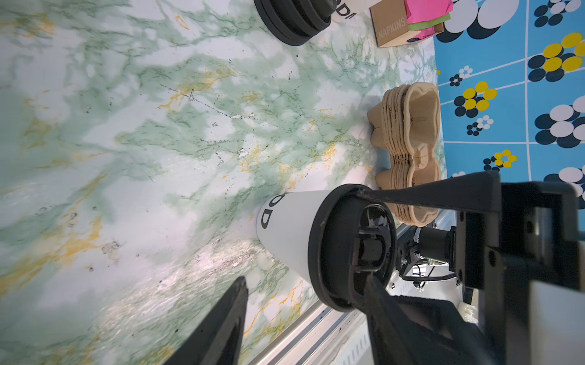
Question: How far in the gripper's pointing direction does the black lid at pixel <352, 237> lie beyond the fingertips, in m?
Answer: 0.035 meters

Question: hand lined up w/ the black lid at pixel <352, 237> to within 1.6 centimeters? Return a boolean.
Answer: false

